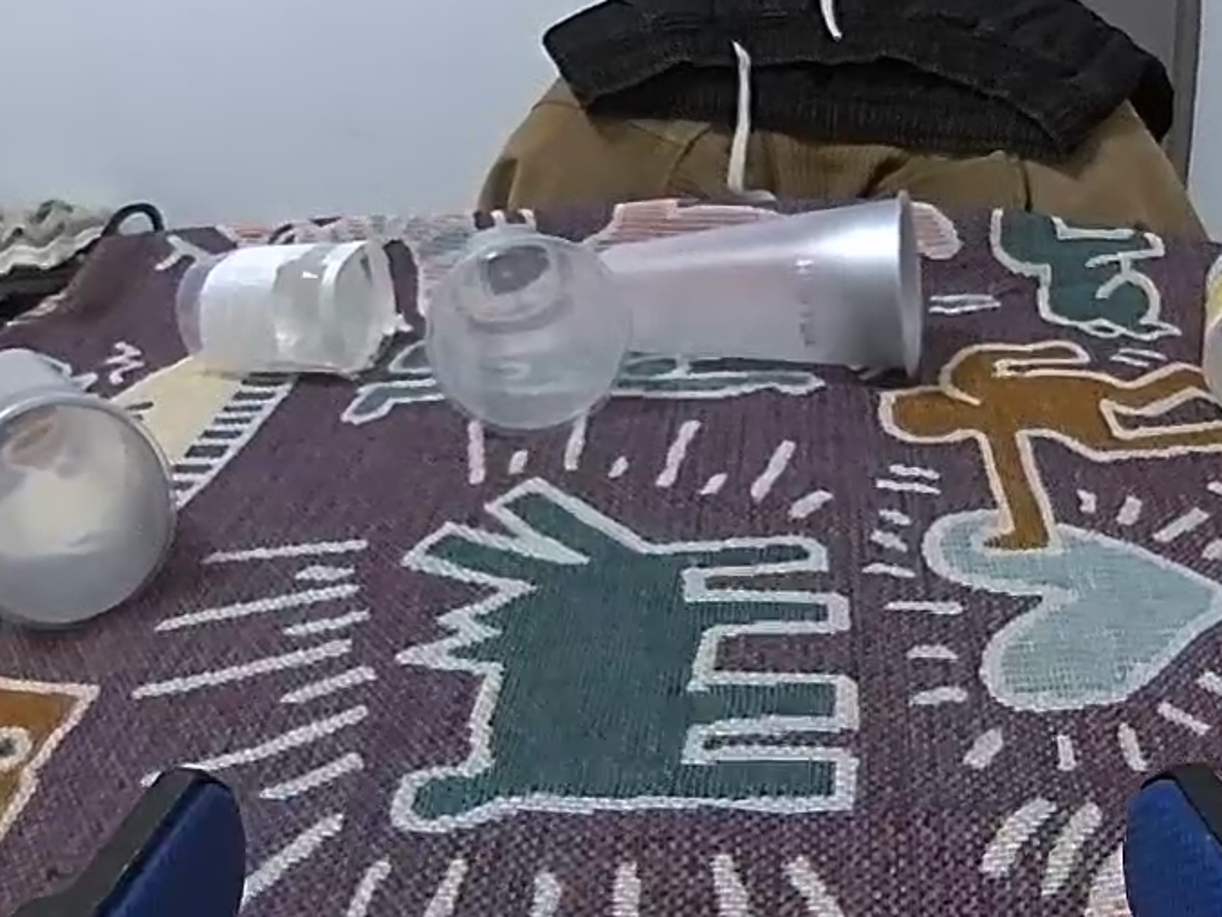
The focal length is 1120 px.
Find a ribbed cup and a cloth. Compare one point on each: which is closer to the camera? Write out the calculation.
Ribbed cup: pixel (287, 304), depth ~ 51.7 cm
Cloth: pixel (666, 851), depth ~ 27.2 cm
Compare the depths: 27.2 < 51.7
Closer to the camera: cloth
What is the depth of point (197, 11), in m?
1.750
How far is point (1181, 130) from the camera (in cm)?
174.1
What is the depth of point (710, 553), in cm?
39.3
